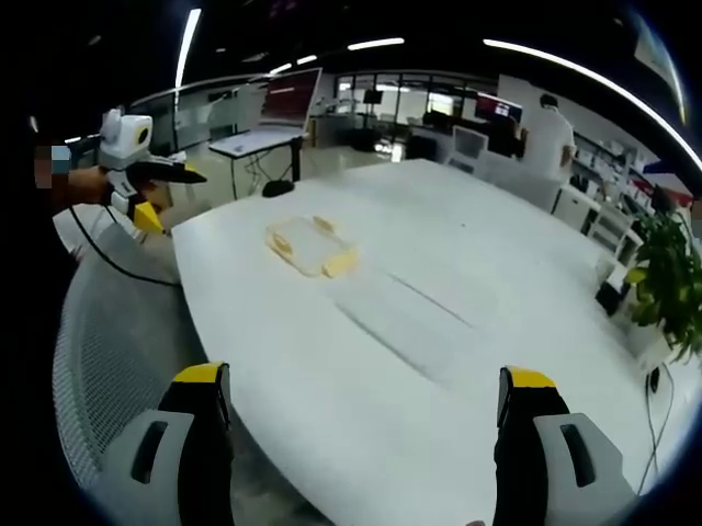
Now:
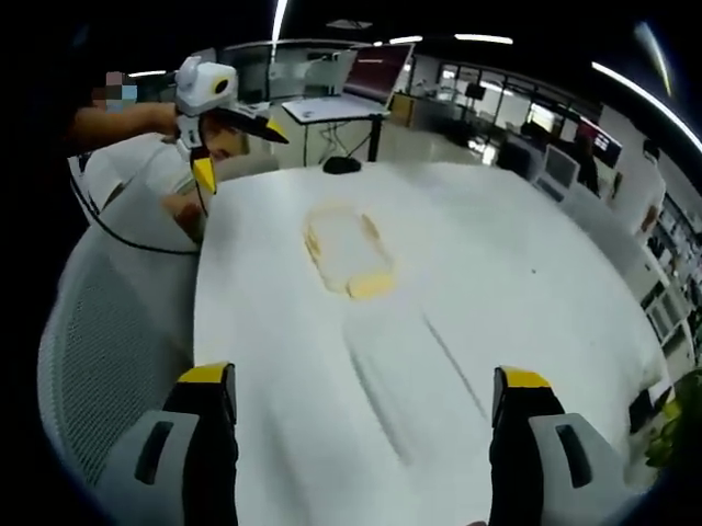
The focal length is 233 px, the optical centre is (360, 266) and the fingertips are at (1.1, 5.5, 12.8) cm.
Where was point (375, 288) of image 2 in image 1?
[346, 266]
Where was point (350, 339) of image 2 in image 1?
[340, 304]
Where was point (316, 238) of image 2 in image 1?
[285, 241]
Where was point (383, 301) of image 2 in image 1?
[354, 273]
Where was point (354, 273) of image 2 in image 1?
[325, 259]
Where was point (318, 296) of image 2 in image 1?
[299, 283]
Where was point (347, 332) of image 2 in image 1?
[336, 301]
